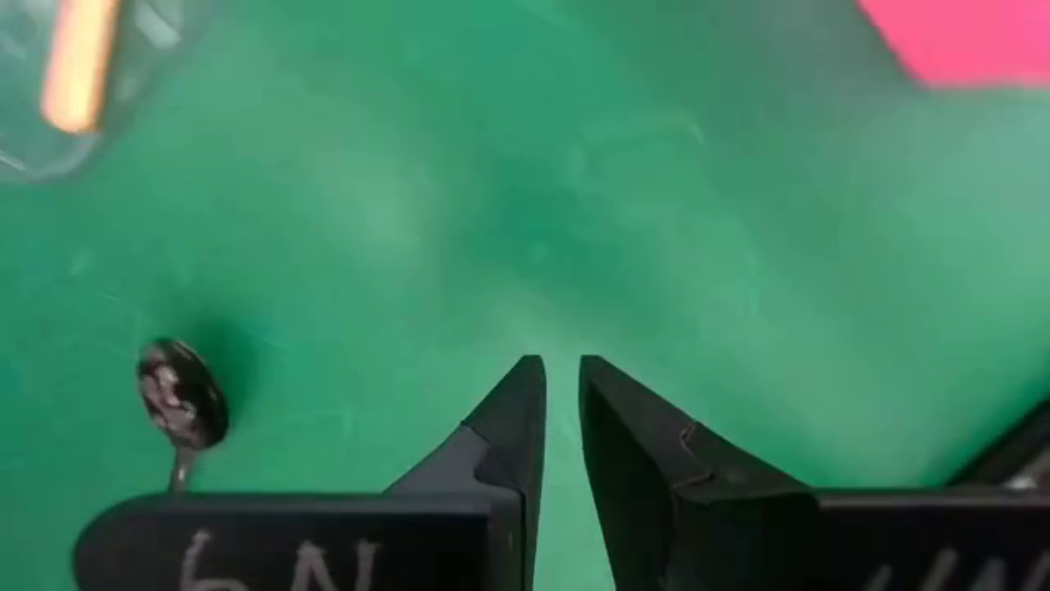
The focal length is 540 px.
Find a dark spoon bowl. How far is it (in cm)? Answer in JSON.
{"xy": [181, 394], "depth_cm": 22.5}
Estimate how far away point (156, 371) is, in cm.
22.4
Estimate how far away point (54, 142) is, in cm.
22.6
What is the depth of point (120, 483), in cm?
25.2
